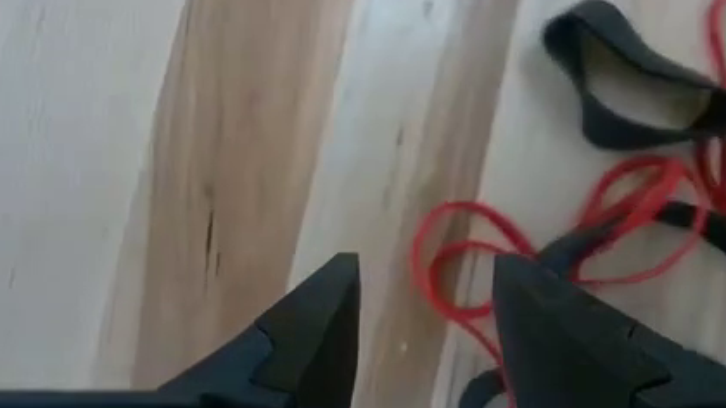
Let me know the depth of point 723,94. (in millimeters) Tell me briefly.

Point 723,94 has a depth from the camera of 138 mm.

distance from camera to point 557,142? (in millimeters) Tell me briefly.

Seen from the camera, point 557,142 lies at a depth of 151 mm.

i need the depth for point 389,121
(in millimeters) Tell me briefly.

Measured from the camera, point 389,121 is 149 mm away.

